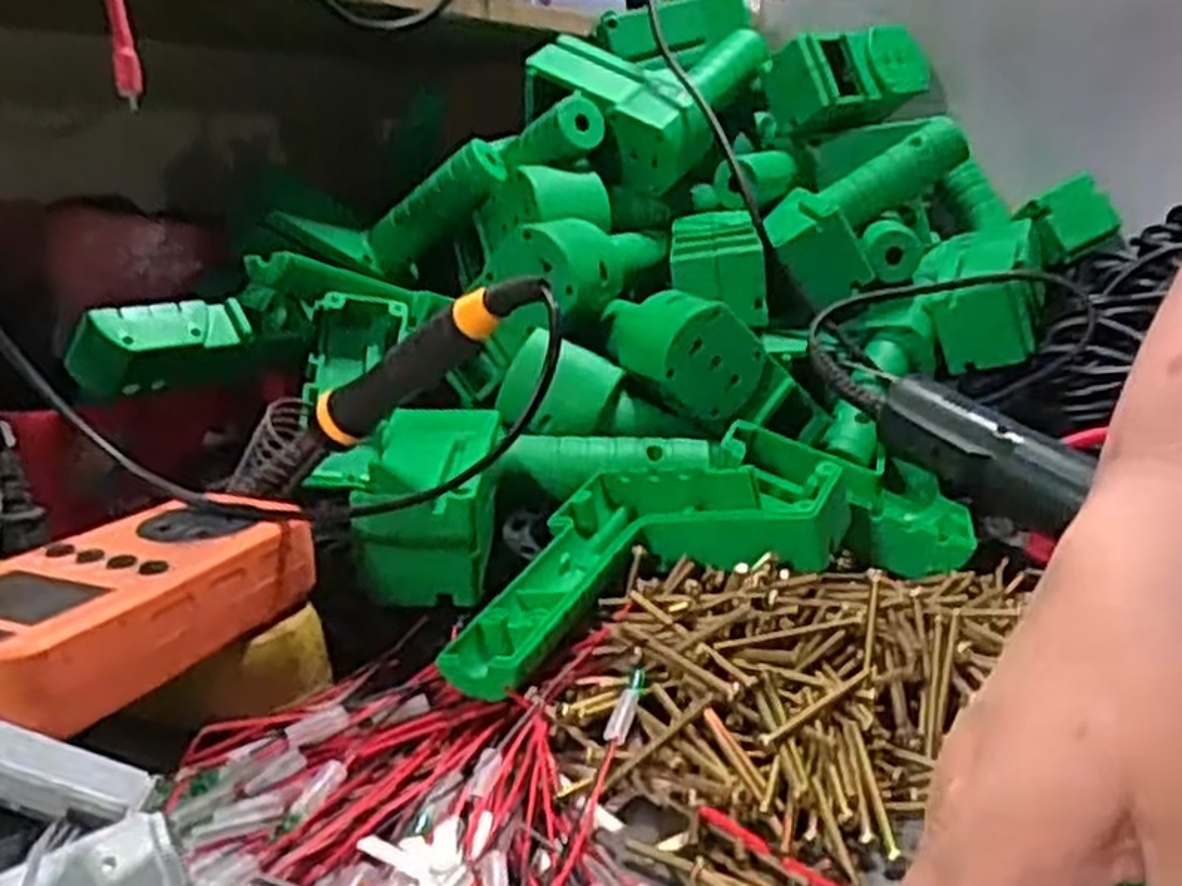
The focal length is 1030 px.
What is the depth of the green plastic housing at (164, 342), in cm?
53.0
